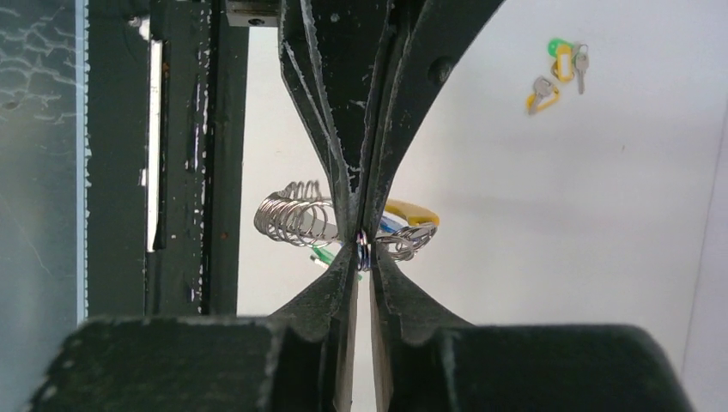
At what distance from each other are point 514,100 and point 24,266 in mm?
604

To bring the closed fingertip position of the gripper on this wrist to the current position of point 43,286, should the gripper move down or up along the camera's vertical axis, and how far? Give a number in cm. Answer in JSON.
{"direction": "down", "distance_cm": 6.9}

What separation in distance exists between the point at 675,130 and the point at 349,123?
2.108 ft

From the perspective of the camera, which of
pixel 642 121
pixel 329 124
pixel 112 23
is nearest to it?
pixel 329 124

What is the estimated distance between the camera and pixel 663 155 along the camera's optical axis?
0.545m

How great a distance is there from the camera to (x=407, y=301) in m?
0.088

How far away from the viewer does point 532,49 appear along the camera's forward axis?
484 mm

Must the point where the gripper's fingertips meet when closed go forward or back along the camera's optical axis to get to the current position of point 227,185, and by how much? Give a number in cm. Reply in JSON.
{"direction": "forward", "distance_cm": 28.3}

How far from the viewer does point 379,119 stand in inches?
4.39

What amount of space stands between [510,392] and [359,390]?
51.3 cm

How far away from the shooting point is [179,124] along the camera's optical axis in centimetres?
40.6

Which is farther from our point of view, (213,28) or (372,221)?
(213,28)

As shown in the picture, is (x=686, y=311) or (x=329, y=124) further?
(x=686, y=311)

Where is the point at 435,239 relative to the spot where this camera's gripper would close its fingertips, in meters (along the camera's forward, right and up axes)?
(0.336, 0.092, -0.026)

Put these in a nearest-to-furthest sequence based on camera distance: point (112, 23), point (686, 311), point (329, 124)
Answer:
1. point (329, 124)
2. point (112, 23)
3. point (686, 311)

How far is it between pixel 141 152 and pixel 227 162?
89 mm

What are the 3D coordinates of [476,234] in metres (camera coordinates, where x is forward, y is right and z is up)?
(0.498, 0.148, -0.038)

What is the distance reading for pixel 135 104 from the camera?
0.393 m

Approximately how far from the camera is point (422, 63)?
99 mm

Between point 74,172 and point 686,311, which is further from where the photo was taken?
point 686,311

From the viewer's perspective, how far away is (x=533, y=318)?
53.1 centimetres

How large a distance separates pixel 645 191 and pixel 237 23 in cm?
62.0

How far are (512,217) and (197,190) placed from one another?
0.404 m

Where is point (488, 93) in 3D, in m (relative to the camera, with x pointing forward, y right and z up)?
(0.478, 0.157, 0.147)

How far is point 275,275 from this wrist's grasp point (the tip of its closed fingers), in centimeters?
32.7

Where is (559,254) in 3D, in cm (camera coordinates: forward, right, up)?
(52.8, 27.6, -6.9)

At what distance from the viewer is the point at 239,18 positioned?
0.437ft
